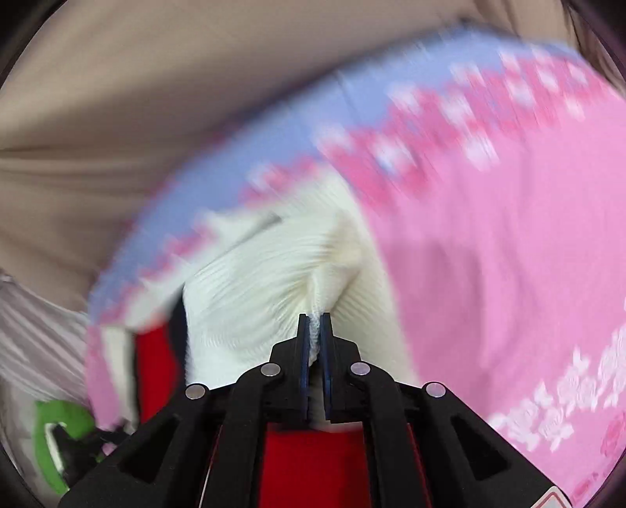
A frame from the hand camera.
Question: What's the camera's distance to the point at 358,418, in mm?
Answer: 66 mm

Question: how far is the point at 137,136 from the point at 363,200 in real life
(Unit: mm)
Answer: 449 mm

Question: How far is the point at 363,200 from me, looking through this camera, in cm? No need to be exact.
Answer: 20 cm

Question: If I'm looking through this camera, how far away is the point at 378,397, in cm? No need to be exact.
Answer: 6 cm

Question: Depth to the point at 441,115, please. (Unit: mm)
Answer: 184 mm

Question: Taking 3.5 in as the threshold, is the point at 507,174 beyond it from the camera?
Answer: yep

